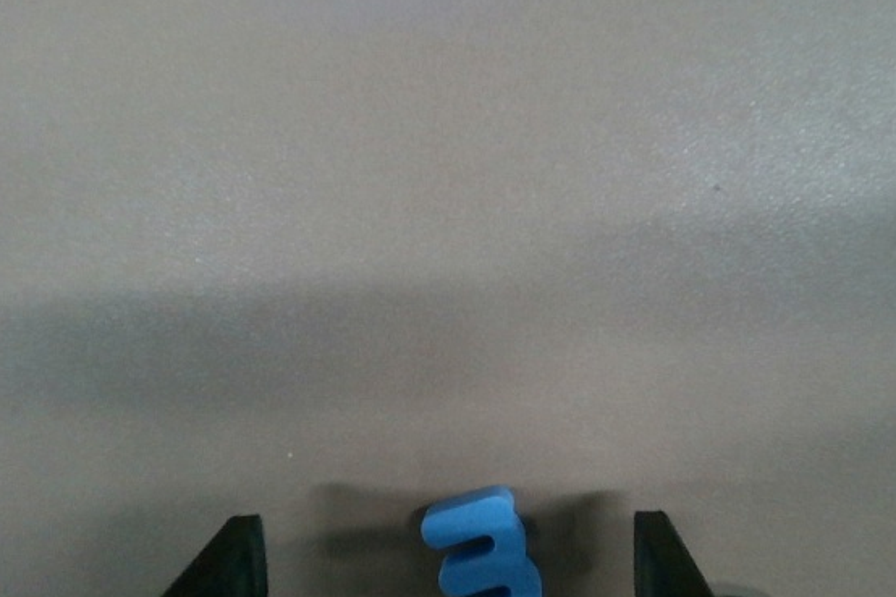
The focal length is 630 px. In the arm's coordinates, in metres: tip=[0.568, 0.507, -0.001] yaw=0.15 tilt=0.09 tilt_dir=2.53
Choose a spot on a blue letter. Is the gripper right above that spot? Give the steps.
Blue letter: pixel (484, 567)
Going straight down, the gripper lands at: (450, 521)
Offset right in the image ≈ 0.009 m
Offset up in the image ≈ -0.009 m
Image right, in the arm's axes = (cos(yaw), sin(yaw)) = (cos(0.15), sin(0.15)) = (0.989, 0.149)
Image up, in the arm's axes = (-sin(yaw), cos(yaw)) = (-0.149, 0.989)
Move = offset right × image right + offset up × image up = 0.009 × (0.989, 0.149) + (-0.009) × (-0.149, 0.989) = (0.010, -0.008) m
New position = tip + move = (0.568, 0.507) + (0.010, -0.008) = (0.578, 0.499) m
Length of the move = √(0.010² + (-0.008)²) = 0.013 m
Lined up (within 0.02 m)? 0.013 < 0.02, so yes
